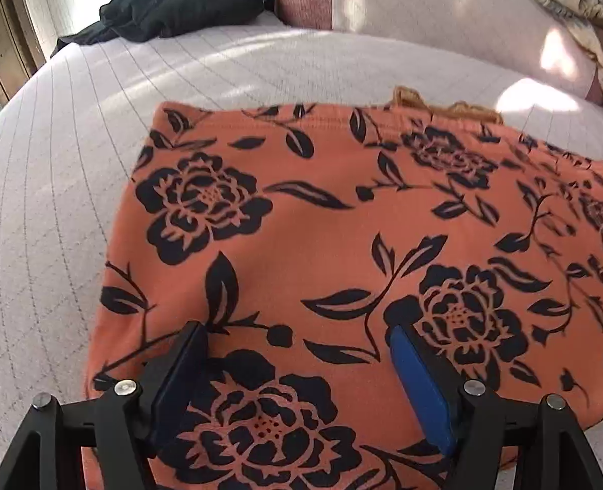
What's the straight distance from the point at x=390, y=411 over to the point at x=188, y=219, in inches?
5 in.
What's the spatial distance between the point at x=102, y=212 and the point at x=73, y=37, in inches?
24 in.
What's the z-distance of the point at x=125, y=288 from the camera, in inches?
5 in.
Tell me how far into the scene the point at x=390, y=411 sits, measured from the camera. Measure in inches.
4 in.
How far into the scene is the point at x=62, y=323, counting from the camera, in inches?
6 in.
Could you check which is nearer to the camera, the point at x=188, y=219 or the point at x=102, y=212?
The point at x=188, y=219.
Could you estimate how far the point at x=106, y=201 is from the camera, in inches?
8 in.
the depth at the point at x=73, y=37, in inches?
16 in.
